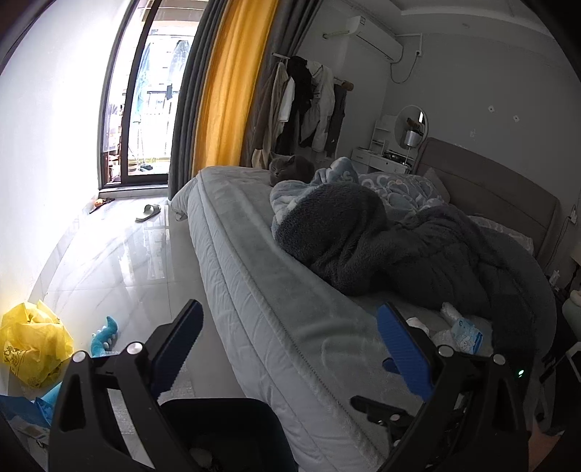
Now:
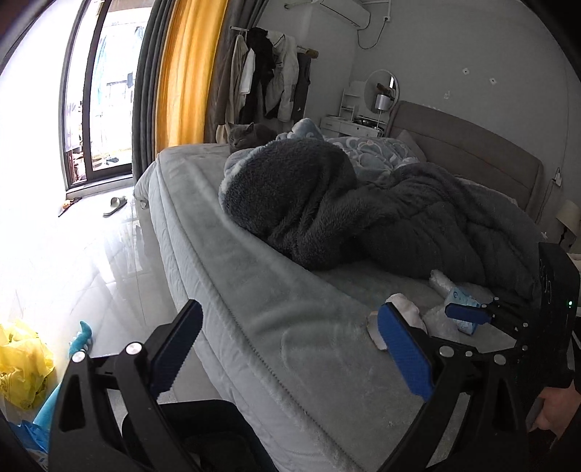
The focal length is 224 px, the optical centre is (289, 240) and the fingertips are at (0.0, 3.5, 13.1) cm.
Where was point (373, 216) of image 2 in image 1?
[400, 255]
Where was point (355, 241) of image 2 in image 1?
[383, 274]
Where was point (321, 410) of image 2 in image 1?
[350, 401]
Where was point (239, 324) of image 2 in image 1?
[288, 332]
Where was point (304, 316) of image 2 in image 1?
[339, 329]
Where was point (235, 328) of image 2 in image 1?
[284, 335]
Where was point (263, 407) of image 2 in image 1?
[301, 399]
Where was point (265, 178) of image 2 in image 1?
[316, 216]
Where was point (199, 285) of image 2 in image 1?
[251, 298]
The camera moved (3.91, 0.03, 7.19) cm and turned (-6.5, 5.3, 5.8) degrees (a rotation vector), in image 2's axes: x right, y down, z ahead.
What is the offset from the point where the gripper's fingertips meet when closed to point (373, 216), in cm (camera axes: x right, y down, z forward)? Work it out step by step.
Match in image 1: (400, 255)
Lens distortion: small
Corrected for the turn = (400, 255) rotated by (6.5, -5.3, -5.8) degrees = (375, 220)
Parallax in y = 220 - 216 = 4 px, too small to triangulate
Estimated depth ~ 28.8 cm
Right of the camera ~ 11.5 cm
Down from the camera ~ -3.3 cm
From the fingertips = (right, down, depth) - fingertips = (11.5, -3.3, 28.8) - (0.0, 3.5, 13.1) = (11.5, -6.8, 15.7) cm
Would closing now pinch that exact spot? no
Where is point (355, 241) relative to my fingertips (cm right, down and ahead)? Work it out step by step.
Match in image 1: (383, 274)
Lens distortion: small
Corrected for the turn = (383, 274) rotated by (6.5, -5.3, -5.8) degrees = (360, 239)
Parallax in x = 360 - 355 = 5 px, too small to triangulate
Estimated depth ~ 32.1 cm
Right of the camera ~ 9.9 cm
Down from the camera ~ 0.1 cm
From the fingertips = (right, down, depth) - fingertips = (9.9, 0.1, 32.1) - (0.0, 3.5, 13.1) = (9.9, -3.4, 19.0) cm
Would closing now pinch that exact spot? no
